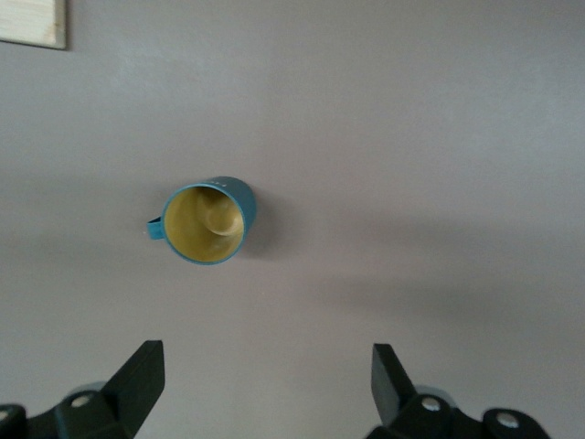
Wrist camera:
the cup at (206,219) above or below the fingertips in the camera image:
above
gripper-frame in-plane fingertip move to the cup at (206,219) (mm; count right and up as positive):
(-97, 28)
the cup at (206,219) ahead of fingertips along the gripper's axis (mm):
285
